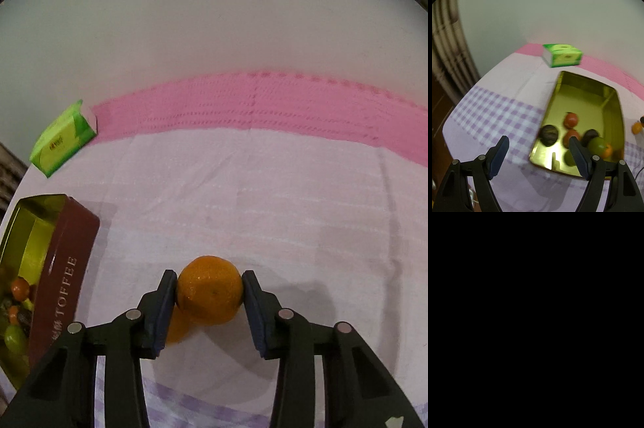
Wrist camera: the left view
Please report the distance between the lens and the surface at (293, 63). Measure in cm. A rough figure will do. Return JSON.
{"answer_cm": 22}
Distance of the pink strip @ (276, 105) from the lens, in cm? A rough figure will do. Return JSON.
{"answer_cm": 21}
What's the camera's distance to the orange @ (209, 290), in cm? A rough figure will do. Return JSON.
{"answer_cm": 9}
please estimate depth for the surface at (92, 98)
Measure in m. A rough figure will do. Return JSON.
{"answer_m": 0.36}
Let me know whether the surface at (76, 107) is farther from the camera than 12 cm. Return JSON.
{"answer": true}
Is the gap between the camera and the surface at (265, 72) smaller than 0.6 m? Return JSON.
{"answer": true}
